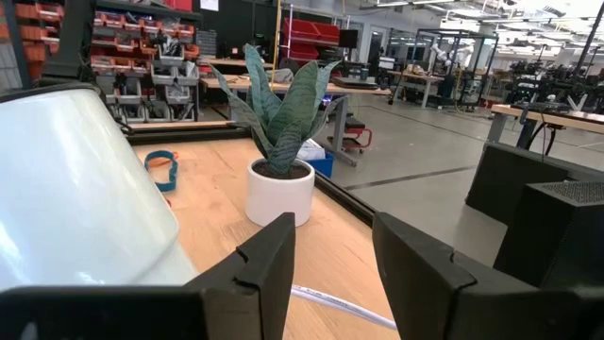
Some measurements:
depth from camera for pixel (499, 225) around 231.9 centimetres
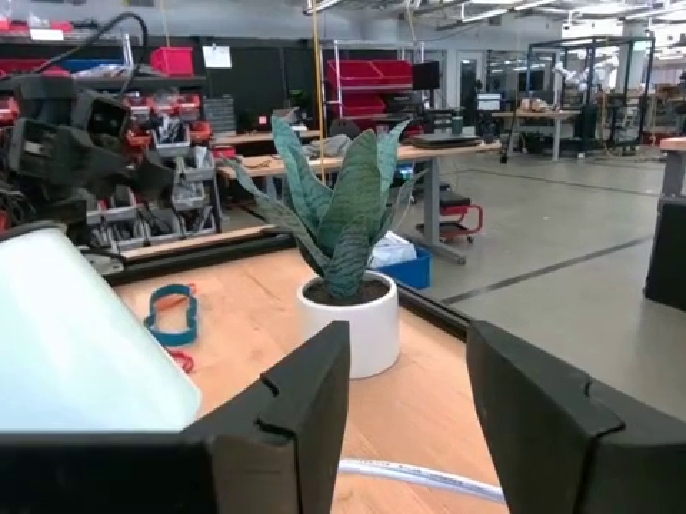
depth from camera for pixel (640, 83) around 511.4 centimetres
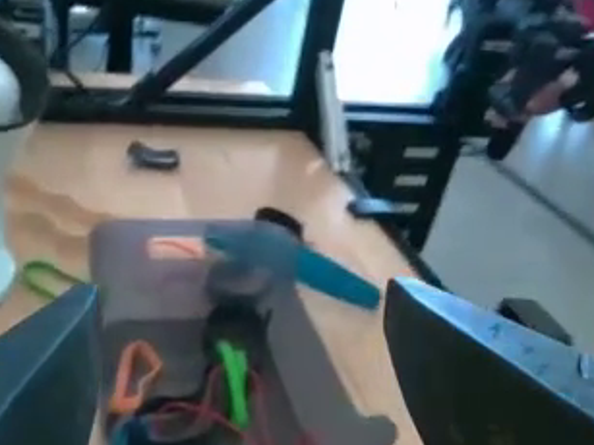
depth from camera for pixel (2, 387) around 6.4 centimetres
